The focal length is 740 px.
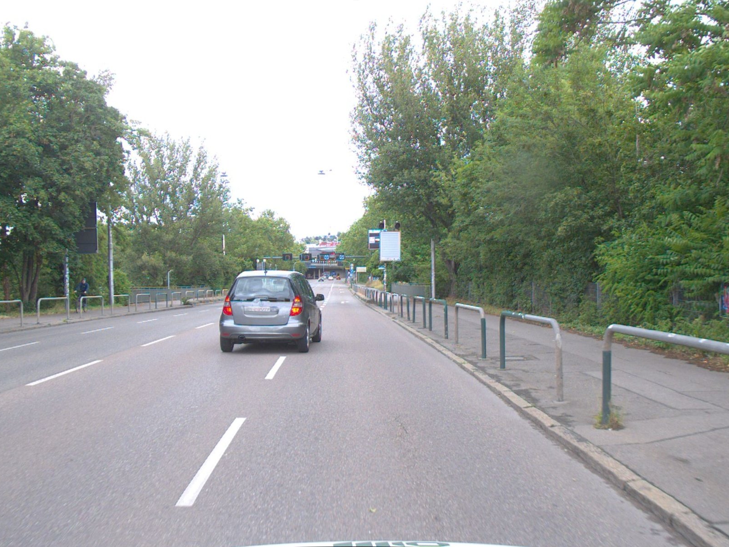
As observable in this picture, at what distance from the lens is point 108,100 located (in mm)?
34734

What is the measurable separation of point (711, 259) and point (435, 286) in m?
35.4

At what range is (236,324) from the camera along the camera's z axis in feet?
44.1

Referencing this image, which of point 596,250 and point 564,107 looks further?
point 564,107

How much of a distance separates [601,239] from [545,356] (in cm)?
1029

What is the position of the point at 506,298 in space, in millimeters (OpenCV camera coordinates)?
(6353, 1053, 32944)

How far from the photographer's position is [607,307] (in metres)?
19.4

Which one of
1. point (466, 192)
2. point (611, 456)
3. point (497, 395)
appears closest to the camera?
point (611, 456)

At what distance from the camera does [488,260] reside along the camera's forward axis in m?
36.0

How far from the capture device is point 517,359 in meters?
12.7

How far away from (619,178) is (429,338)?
8162mm

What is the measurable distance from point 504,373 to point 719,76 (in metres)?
5.05

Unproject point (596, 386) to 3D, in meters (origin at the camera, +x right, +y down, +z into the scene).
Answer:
(2.96, 1.38, 9.46)

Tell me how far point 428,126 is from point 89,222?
799 inches

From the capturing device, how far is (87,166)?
32.2 m

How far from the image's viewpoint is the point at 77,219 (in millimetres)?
34918

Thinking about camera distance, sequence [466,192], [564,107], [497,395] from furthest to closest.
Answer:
[466,192] → [564,107] → [497,395]

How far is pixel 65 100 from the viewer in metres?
36.4

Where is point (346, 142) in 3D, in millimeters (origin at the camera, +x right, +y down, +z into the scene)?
(-1361, -9148, 53866)

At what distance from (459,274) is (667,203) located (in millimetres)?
32193

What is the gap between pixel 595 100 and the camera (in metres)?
22.6

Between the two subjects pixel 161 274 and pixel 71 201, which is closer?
pixel 71 201

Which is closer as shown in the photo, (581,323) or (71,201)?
(581,323)
